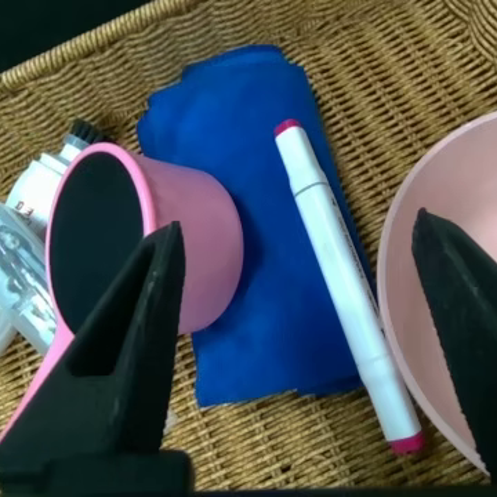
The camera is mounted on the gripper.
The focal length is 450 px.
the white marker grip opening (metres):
0.017
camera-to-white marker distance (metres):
0.202
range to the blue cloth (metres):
0.195
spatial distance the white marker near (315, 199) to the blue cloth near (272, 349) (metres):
0.069
